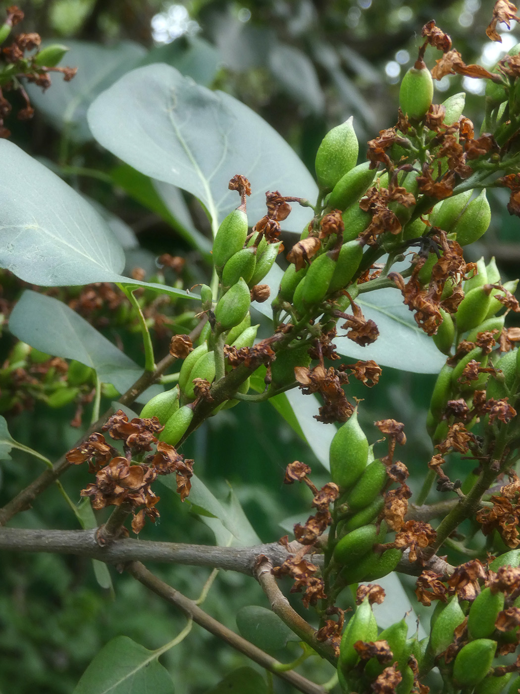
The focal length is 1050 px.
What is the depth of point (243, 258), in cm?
17.9
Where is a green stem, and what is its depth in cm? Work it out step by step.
Position in the image: (143, 328)
Opposite edges: (124, 284), (154, 369)
Size in pixels = sqrt((154 - 124)^2 + (369 - 284)^2) = 90 px
Actual size: about 1.9 cm
Distance from the camera = focal length * actual size / size in pixels = 1050 * 1.9 / 90 = 22.2 cm
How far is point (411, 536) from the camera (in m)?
0.17
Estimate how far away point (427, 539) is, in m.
0.17
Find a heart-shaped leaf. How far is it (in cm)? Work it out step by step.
Position in the image: (197, 142)
Opposite edges: (98, 96), (314, 199)
Size in pixels = sqrt((314 - 98)^2 + (199 - 96)^2) = 239 px
Actual size: about 6.1 cm
Distance from the camera = focal length * actual size / size in pixels = 1050 * 6.1 / 239 = 26.8 cm
